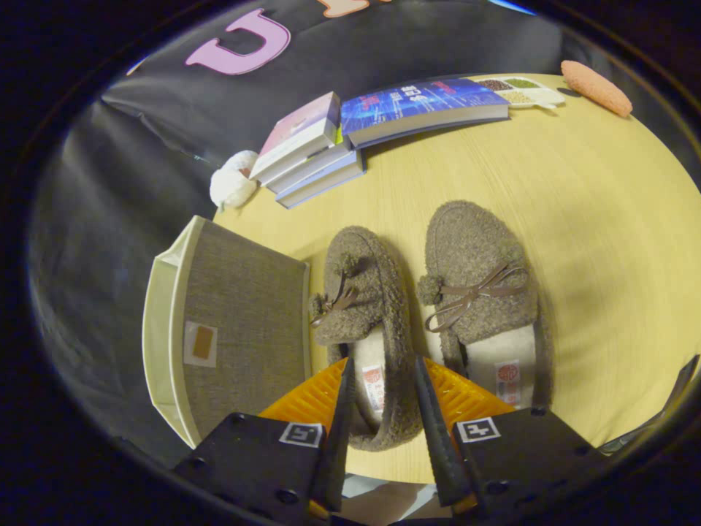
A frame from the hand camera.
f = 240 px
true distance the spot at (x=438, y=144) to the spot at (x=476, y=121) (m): 0.081
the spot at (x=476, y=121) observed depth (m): 0.266
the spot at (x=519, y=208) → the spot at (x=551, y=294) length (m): 0.111
